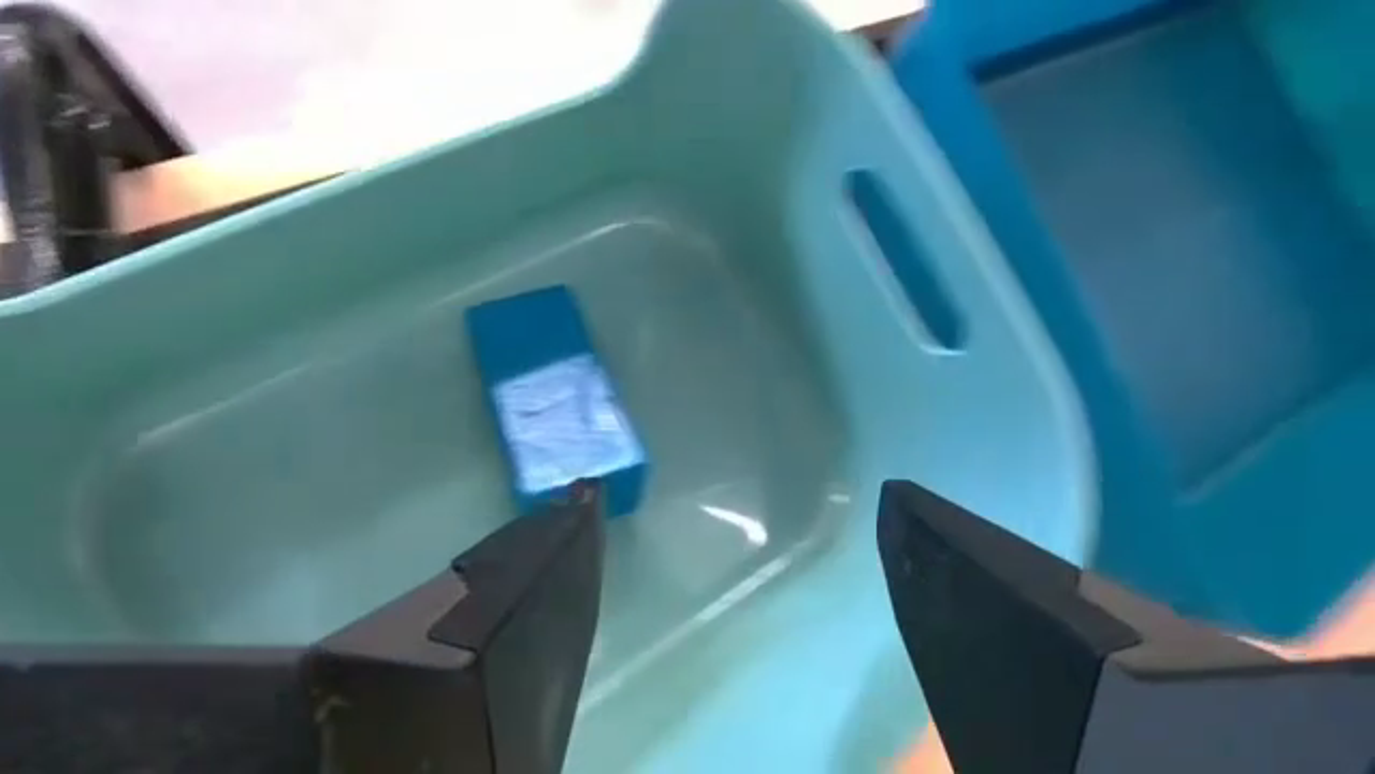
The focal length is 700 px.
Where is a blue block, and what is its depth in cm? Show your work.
Location: (566, 431)
Edges: (496, 426), (614, 391)
Size in the image = √((614 - 496)² + (426 - 391)²) = 123 px
Actual size ≈ 3.0 cm
Depth = focal length × actual size / size in the image = 700 × 3.0 / 123 = 17.1 cm
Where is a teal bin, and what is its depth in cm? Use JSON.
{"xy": [254, 469], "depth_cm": 16.8}
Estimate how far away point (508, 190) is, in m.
0.170
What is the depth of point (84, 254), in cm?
14.7
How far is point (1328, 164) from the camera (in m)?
0.303
